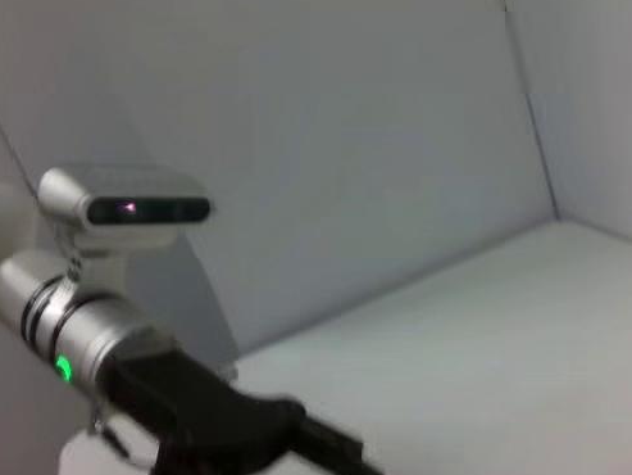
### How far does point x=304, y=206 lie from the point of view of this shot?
32.4 in, roughly.

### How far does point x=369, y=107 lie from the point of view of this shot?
31.8 in, roughly.

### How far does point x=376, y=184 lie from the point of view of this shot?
32.7 in, roughly.

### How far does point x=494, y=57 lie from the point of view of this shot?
32.3 in, roughly.

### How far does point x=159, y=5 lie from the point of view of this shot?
29.5 in, roughly.

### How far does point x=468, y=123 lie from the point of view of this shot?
32.8 in, roughly.

